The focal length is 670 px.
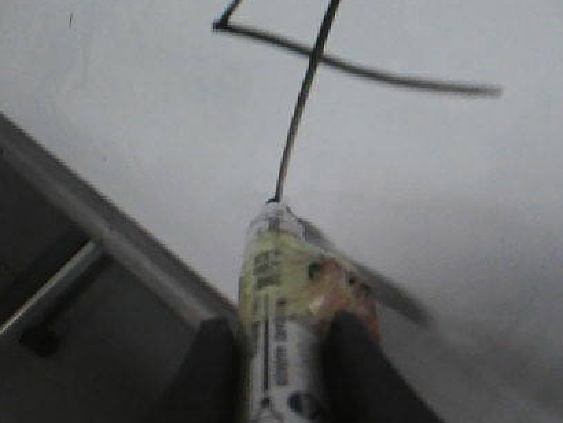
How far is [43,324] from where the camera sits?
51.57 inches

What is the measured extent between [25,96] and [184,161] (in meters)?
0.113

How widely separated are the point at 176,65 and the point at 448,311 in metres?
0.117

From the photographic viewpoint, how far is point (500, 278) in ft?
0.499

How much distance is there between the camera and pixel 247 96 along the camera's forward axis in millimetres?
197

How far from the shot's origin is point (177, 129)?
22.5 cm

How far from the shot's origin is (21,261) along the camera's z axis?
1.249m

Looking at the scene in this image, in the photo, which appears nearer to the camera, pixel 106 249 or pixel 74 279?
pixel 106 249

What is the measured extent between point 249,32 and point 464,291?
0.094 metres

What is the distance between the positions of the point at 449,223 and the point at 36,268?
48.55 inches

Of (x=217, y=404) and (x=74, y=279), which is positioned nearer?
(x=217, y=404)

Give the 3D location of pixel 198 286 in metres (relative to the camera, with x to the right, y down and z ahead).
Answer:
(-0.029, 0.026, 0.232)

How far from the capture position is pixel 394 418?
8.3 cm

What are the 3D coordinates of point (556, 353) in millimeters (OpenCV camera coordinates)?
(59, 31, 147)

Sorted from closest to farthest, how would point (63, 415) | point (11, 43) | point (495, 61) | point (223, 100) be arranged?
point (495, 61) < point (223, 100) < point (11, 43) < point (63, 415)

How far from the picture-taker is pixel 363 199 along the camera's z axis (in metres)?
0.175

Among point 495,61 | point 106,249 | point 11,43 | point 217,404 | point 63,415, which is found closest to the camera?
point 217,404

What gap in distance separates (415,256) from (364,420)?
0.089 metres

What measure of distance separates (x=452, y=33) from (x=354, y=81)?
0.029m

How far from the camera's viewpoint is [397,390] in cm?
8.9

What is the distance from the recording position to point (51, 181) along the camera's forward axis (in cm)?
28.6

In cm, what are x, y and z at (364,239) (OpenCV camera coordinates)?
(2.2, 0.7, 17.8)
